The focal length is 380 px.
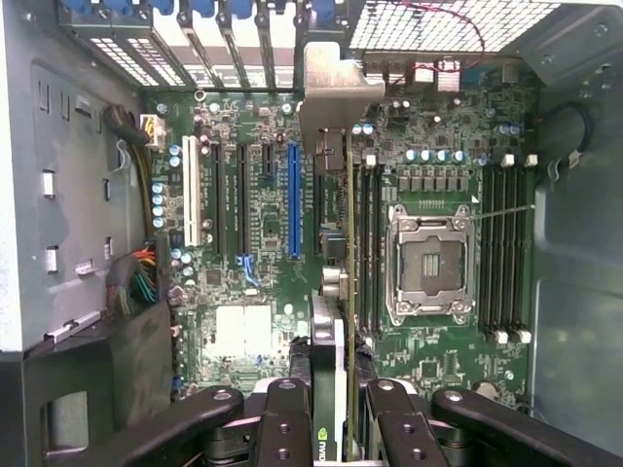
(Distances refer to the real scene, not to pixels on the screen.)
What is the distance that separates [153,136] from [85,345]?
15.9cm

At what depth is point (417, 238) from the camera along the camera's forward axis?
1.047 feet

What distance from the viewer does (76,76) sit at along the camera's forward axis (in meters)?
0.215

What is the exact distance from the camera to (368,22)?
237mm

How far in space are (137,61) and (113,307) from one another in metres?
0.160

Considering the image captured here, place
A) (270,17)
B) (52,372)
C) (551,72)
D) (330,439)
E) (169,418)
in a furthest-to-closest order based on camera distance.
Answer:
(551,72) > (270,17) > (52,372) > (330,439) > (169,418)

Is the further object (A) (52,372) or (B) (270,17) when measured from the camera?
(B) (270,17)

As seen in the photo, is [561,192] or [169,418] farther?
[561,192]

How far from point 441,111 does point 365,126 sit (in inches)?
2.67

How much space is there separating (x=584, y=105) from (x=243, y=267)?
28.2cm

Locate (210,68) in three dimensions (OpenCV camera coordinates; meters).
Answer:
(-0.069, -0.117, 0.263)

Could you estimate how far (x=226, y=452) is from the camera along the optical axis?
9.2cm

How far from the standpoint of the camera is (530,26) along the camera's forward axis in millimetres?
241

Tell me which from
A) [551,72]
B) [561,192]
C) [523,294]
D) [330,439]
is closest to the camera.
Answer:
[330,439]

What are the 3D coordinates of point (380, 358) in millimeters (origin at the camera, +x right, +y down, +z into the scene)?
(60, 104, 330)

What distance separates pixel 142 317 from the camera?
0.811 ft

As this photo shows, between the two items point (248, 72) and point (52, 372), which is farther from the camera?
point (248, 72)

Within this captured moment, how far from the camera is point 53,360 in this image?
7.01 inches

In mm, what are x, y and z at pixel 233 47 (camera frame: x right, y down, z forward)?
(-46, -114, 227)

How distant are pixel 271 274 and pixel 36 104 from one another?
7.65 inches

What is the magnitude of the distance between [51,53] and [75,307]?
135mm

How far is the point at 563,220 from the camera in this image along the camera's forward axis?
0.977 feet

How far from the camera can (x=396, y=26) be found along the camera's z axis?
0.791 ft
